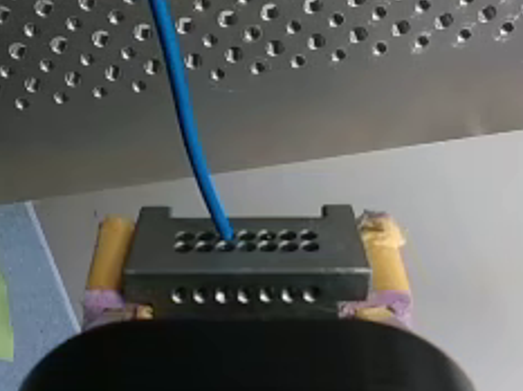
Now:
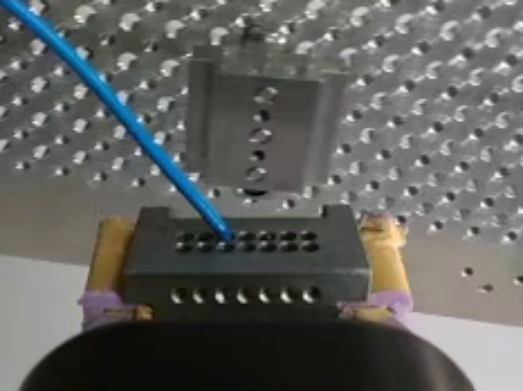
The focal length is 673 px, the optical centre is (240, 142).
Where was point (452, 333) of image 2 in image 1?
out of view
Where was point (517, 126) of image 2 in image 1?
out of view
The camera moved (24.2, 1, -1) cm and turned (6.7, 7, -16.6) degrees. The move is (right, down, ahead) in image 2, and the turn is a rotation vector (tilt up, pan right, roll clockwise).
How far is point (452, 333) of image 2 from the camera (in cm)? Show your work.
Same point in image 1: out of view, so can't triangulate
Depth by eye ≈ 41.6 cm
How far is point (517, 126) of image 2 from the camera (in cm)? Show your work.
Same point in image 1: out of view, so can't triangulate
Depth by eye ≈ 33.2 cm
